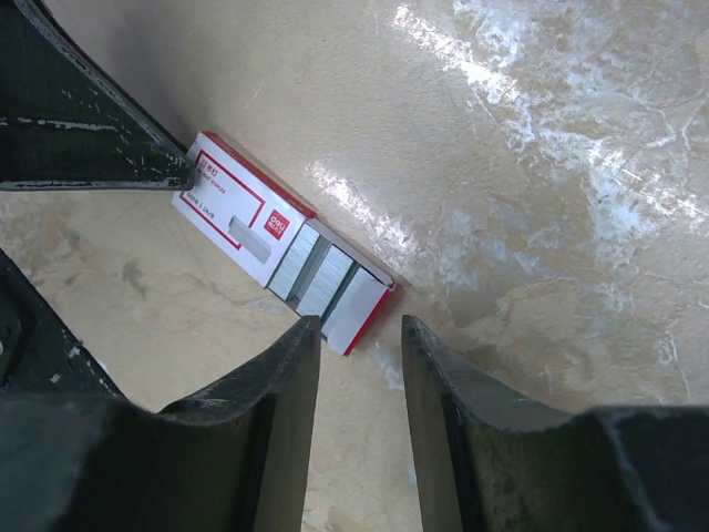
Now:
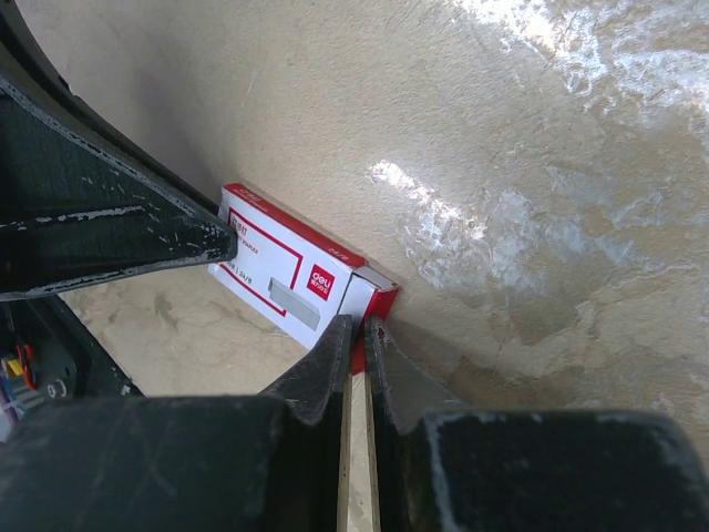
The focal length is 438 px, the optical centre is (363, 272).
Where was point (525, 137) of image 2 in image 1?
[475, 174]
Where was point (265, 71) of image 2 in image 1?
[272, 83]
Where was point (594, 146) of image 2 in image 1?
[521, 188]
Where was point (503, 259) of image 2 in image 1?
[448, 261]
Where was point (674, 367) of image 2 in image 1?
[556, 347]
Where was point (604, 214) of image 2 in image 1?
[522, 236]
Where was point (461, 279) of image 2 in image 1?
[415, 273]
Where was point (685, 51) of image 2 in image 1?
[582, 135]
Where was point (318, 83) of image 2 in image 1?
[319, 103]
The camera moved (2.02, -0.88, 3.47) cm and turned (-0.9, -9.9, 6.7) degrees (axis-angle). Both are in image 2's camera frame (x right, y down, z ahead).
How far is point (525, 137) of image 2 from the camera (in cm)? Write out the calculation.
In image 1: (475, 174)
Lens distortion: small
With the camera's turn undone = (475, 174) rotated by (0.9, 9.9, -6.7) degrees = (547, 143)
Disparity in x = 547 - 525 = 22 px
Pixels from centre = 547 - 363 = 184 px
Depth = (focal length · move right - pixels from centre · move ahead) / disparity = (438 · 2.02 - 184 · 3.47) / 22 = (884.76 - 638.48) / 22 = 246.28 / 22 = 11.2 cm
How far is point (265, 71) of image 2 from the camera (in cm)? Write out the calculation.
In image 1: (272, 83)
Lens distortion: small
With the camera's turn undone = (272, 83) rotated by (0.9, 9.9, -6.7) degrees = (327, 87)
Disparity in x = 327 - 265 = 62 px
Pixels from centre = 327 - 363 = -36 px
Depth = (focal length · move right - pixels from centre · move ahead) / disparity = (438 · 2.02 - (-36) · 3.47) / 62 = (884.76 - (-124.92)) / 62 = 1009.68 / 62 = 16.3 cm
